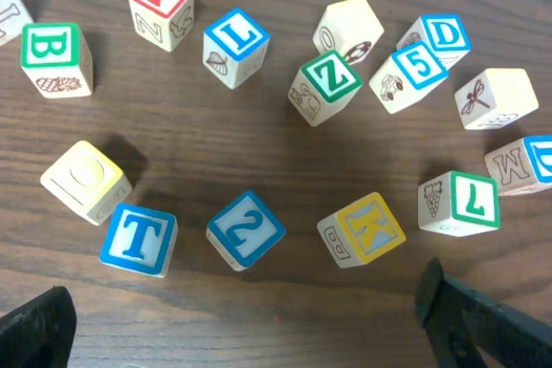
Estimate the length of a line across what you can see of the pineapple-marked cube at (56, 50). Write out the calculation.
Real size ≈ 4.1 cm
Endpoints: (55, 23), (58, 98)
Size in the image = √((58 − 55)² + (98 − 23)²) = 75 px
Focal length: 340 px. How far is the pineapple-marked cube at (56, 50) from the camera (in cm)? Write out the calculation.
Depth = focal length × real size ÷ size in the image = 340 × 4.1 ÷ 75 = 18.6 cm
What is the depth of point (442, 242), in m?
0.214
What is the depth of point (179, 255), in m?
0.192
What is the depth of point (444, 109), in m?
0.244
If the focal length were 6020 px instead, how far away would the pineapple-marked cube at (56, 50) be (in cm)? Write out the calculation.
Depth = focal length × real size ÷ size in the image = 6020 × 4.1 ÷ 75 = 329.1 cm
